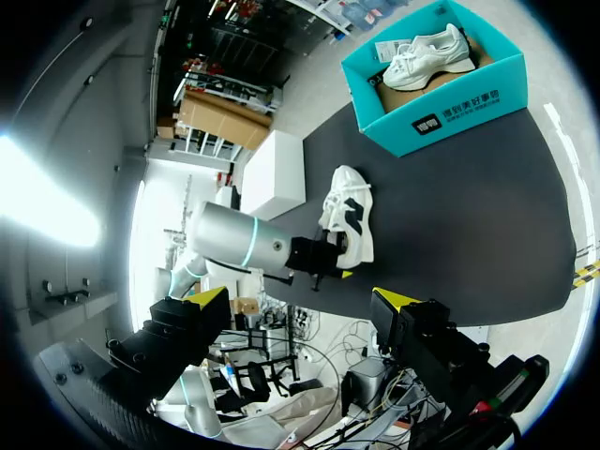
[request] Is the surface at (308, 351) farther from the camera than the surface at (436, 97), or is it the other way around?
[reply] the surface at (308, 351)
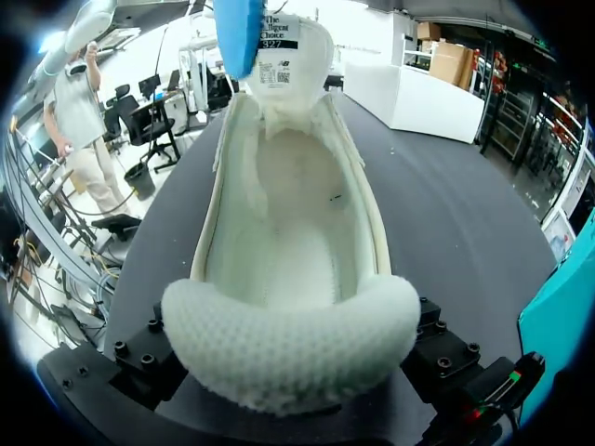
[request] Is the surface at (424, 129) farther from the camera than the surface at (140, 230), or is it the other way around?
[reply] the surface at (424, 129)
